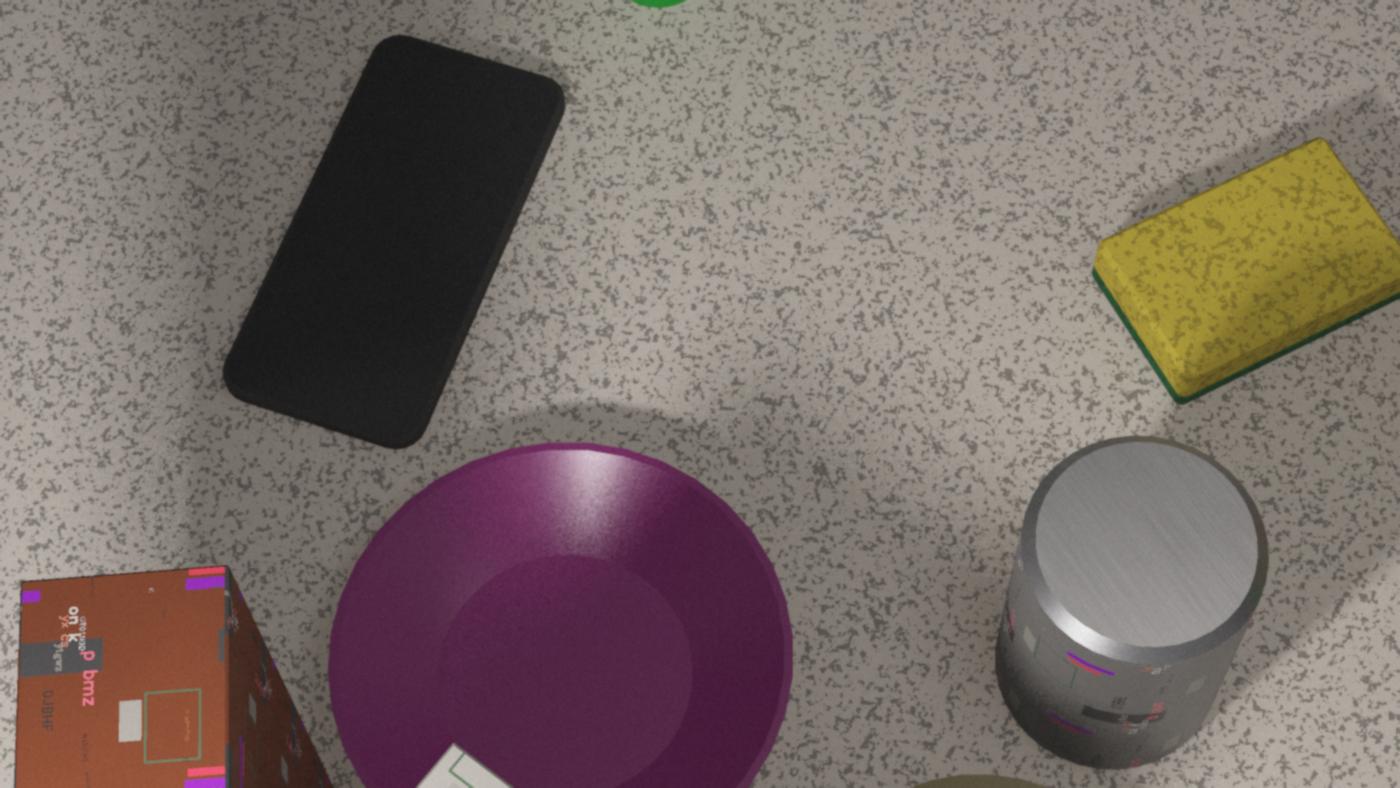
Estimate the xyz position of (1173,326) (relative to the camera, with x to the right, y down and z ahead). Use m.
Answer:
(0.163, -0.023, 0.943)

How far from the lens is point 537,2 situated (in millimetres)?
1034

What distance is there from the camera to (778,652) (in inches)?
35.32

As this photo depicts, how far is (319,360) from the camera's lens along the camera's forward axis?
3.155 ft

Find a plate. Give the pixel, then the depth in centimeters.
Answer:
(563, 629), 92.1 centimeters

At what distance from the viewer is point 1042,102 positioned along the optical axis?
1.010 metres

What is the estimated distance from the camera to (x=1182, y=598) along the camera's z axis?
809 millimetres

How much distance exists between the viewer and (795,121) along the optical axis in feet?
3.310

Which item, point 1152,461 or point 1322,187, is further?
point 1322,187

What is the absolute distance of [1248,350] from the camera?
0.940 meters

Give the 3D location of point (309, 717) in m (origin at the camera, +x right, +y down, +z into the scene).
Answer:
(-0.130, 0.108, 0.914)

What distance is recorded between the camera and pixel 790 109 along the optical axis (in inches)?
39.81

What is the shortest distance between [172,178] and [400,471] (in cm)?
14.8

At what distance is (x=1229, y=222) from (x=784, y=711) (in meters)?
0.238

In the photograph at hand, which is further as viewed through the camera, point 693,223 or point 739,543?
point 693,223

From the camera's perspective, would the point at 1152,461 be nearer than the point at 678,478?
Yes

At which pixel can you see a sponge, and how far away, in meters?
[1249, 270], 0.952 meters

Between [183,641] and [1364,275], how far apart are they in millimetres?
454

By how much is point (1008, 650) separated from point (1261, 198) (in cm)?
20.1
